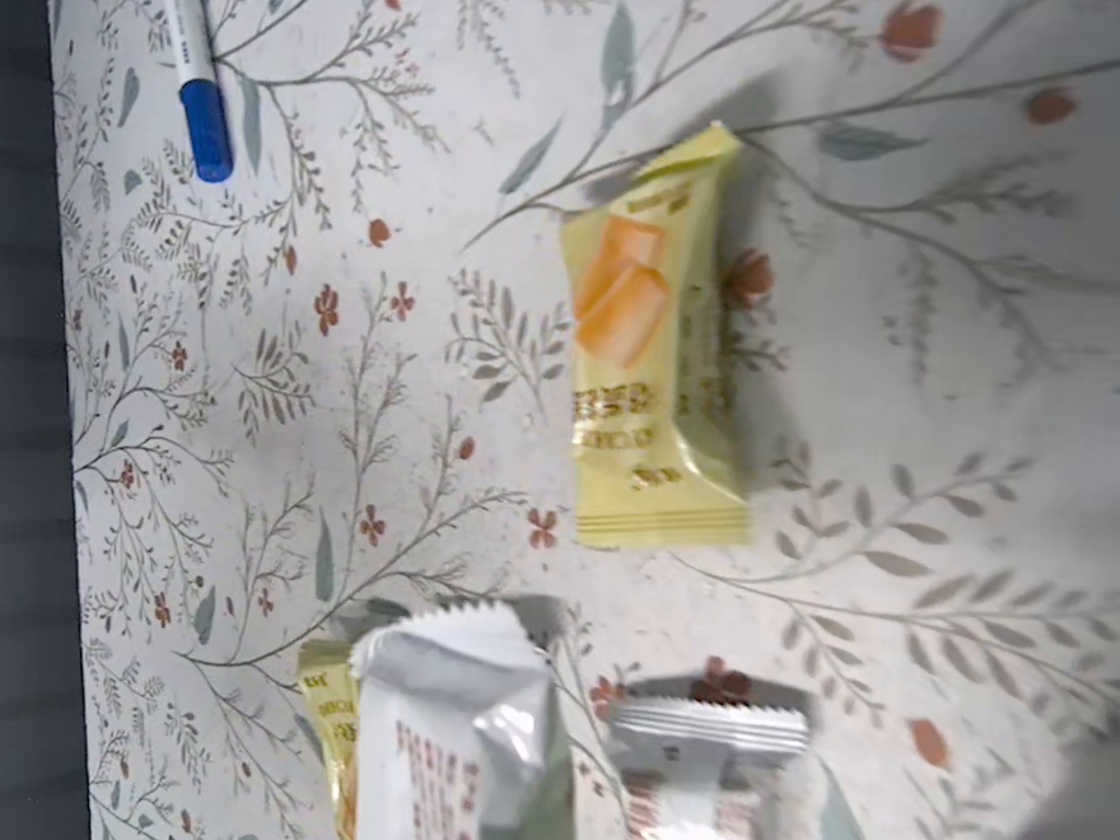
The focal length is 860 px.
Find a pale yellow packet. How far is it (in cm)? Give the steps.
Pixel: (653, 404)
Opposite edges: (574, 339), (721, 334)
Size in pixels = √((721 - 574)² + (339 - 334)²) = 147 px
Actual size ≈ 3.5 cm
Distance from the camera = focal length × actual size / size in pixels = 860 × 3.5 / 147 = 20.5 cm
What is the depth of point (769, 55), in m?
0.194
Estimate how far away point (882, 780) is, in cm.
18.7
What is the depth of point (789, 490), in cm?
19.8
